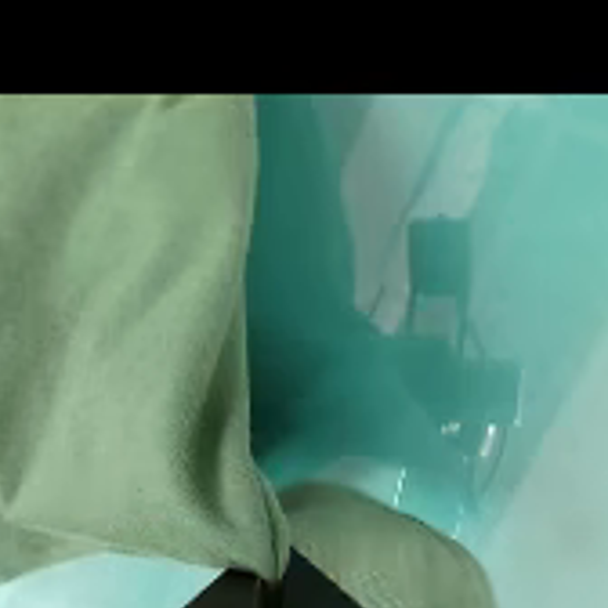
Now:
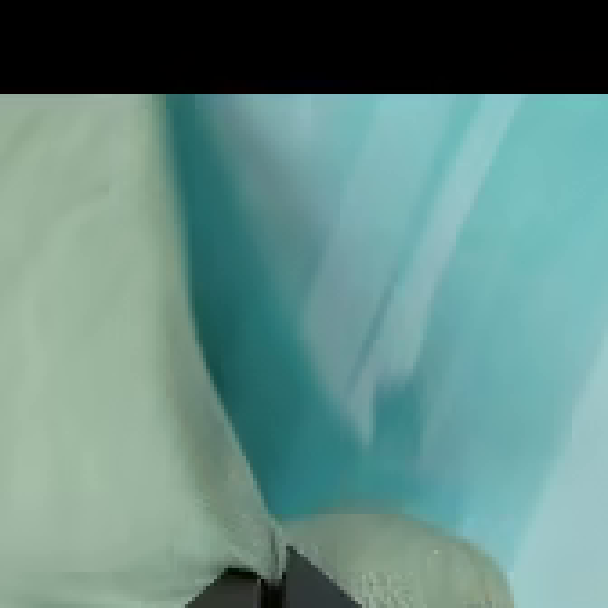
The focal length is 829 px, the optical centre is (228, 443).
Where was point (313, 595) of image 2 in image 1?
on the gripper
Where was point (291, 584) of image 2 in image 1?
on the gripper
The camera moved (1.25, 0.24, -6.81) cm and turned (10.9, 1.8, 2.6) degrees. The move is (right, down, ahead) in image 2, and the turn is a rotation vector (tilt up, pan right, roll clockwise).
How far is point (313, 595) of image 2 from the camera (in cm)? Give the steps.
Match in image 1: it moves with the camera, so can't triangulate
Estimated depth ≈ 14.0 cm
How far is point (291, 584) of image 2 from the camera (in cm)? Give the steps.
Match in image 1: it moves with the camera, so can't triangulate
Estimated depth ≈ 14.6 cm
